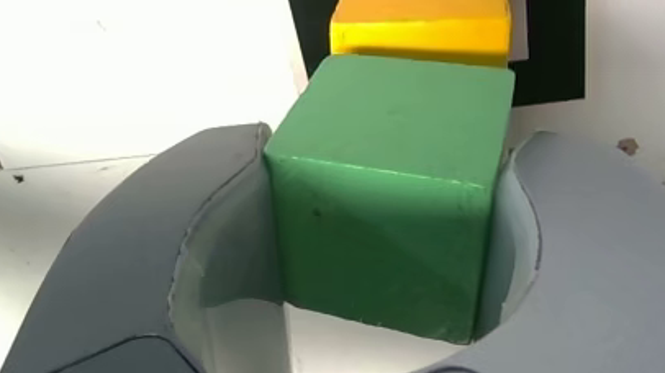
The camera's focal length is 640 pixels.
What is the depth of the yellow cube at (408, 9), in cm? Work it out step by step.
Actual size ≈ 4.0 cm
Endpoints: (338, 5), (509, 17)
Apparent size = √((509 − 338)² + (17 − 5)²) = 171 px
Distance from the camera = focal length × actual size / apparent size = 640 × 4.0 / 171 = 15.0 cm
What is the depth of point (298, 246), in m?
0.116
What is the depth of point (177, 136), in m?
0.275
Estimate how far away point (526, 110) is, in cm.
23.3
